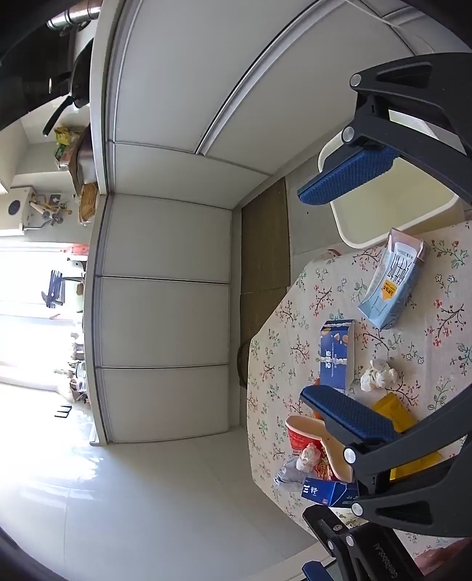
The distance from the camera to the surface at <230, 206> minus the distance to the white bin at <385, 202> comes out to 71.5 cm.
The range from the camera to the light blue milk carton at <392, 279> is 22.2 cm.
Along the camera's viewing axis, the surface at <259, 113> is 47.0 cm out.
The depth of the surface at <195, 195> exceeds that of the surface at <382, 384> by 75.0 cm.
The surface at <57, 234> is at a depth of 114.0 cm.
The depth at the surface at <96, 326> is 81.1 cm.
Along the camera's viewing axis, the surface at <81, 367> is 107.9 cm out.
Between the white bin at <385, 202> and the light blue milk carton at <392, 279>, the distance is 29.0 cm.
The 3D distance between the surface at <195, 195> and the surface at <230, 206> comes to 20.9 cm.
